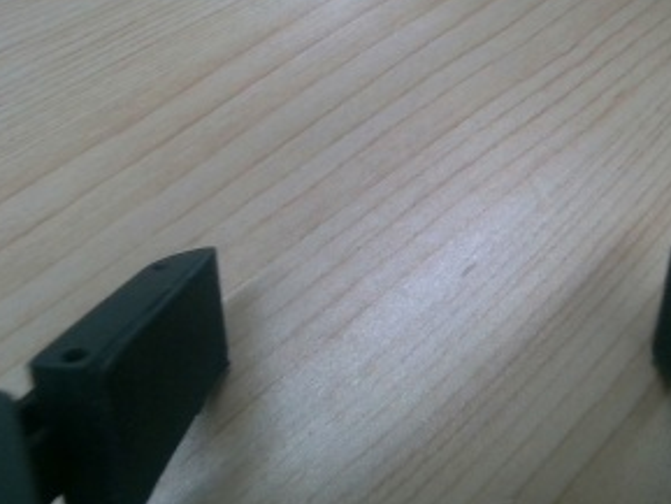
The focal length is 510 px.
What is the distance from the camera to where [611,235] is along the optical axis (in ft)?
0.370

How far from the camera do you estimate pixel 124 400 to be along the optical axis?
0.213 feet

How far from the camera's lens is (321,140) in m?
0.129

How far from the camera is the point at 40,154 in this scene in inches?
5.28

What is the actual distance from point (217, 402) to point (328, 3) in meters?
0.114

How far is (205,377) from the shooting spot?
0.288 ft

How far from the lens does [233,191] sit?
0.412ft

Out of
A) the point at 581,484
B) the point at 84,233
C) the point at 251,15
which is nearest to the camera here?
the point at 581,484

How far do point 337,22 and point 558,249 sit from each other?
3.51 inches

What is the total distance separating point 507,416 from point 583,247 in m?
0.043

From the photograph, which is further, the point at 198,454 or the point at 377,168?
the point at 377,168

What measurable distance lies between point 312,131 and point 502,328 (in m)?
0.068

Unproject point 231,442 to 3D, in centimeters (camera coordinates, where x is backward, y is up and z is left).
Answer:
(-10.3, -3.8, 2.0)

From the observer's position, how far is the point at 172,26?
0.148 metres

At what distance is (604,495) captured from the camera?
9.3cm

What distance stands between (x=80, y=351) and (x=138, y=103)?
0.092 m

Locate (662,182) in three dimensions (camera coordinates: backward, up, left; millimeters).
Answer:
(-117, 17, -81)

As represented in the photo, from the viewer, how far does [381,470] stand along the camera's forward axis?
99mm

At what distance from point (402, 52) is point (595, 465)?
11.2cm

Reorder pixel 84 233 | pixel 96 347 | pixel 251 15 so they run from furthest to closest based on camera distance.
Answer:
1. pixel 251 15
2. pixel 84 233
3. pixel 96 347

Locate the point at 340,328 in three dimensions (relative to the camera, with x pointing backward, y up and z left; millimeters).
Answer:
(-110, -17, -1)

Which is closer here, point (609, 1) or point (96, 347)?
point (96, 347)
